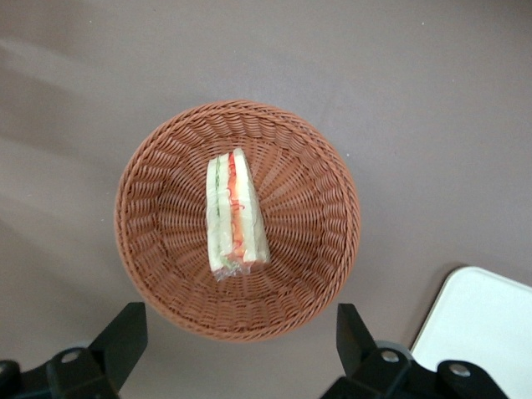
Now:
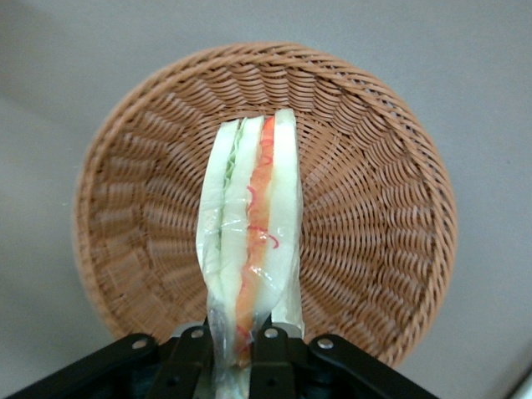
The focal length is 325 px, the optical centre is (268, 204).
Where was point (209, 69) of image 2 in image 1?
[192, 121]
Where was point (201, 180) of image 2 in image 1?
[195, 190]
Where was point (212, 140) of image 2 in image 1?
[199, 163]
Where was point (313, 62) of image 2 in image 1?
[254, 109]
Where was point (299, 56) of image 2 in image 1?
[246, 106]
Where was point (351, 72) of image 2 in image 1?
[278, 112]
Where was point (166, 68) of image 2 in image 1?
[165, 122]
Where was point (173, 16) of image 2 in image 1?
[163, 85]
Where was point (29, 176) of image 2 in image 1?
[76, 204]
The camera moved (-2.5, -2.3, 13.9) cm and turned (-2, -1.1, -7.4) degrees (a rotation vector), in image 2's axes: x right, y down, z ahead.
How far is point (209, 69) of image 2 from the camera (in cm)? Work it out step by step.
Match in image 1: (192, 121)
Lens distortion: small
Without the rotation = (192, 121) rotated by (2, 1.1, 7.4) degrees = (210, 100)
Parallax in y = 100 - 69 = 31 px
Pixels from centre = 100 - 204 = -104 px
Depth = (focal length * move down - pixels from centre * move ahead) / parallax = (325 * (-2.3) - (-104) * 13.9) / 31 = (-747.5 - (-1445.6)) / 31 = 698.1 / 31 = 22.5 cm
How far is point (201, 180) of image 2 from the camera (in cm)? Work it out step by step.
Match in image 1: (195, 190)
Lens distortion: small
Without the rotation = (195, 190) rotated by (2, 1.1, 7.4) degrees = (204, 170)
Parallax in y = 170 - 180 = -10 px
Pixels from centre = 170 - 204 = -34 px
Depth = (focal length * move down - pixels from centre * move ahead) / parallax = (325 * (-2.3) - (-34) * 13.9) / (-10) = (-747.5 - (-472.6)) / (-10) = -274.9 / (-10) = 27.5 cm
